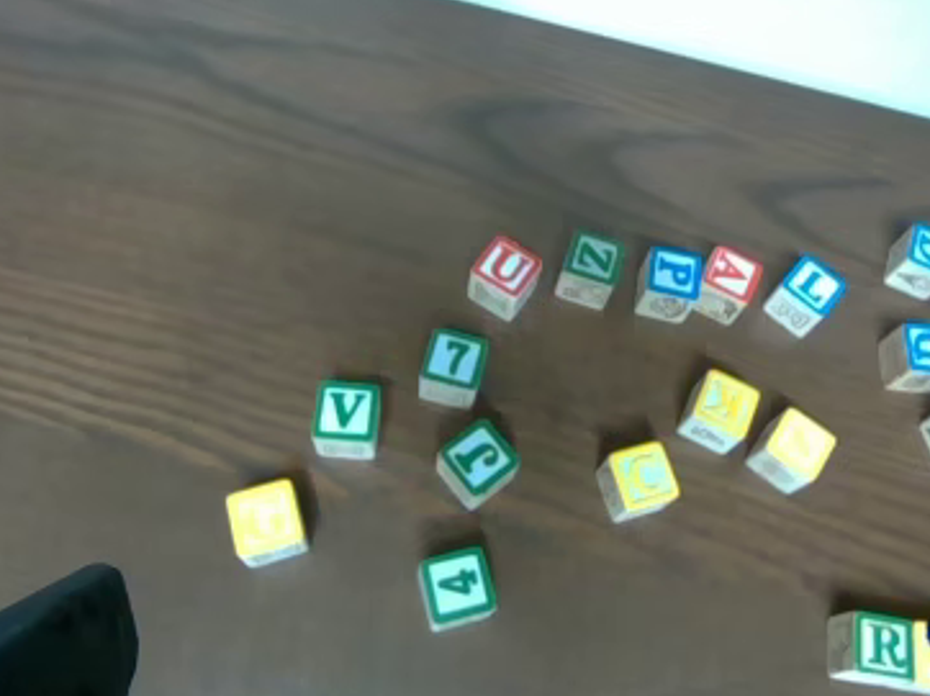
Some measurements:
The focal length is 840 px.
What lateral offset separates the green-lettered cube located at (456, 576) from the gripper's fingertips? Measure in millimeters. Answer: left: 33
Please estimate how far the green-lettered cube located at (456, 576) lies ahead of the gripper tips along its pointing axis. Measure in millimeters. Answer: 224
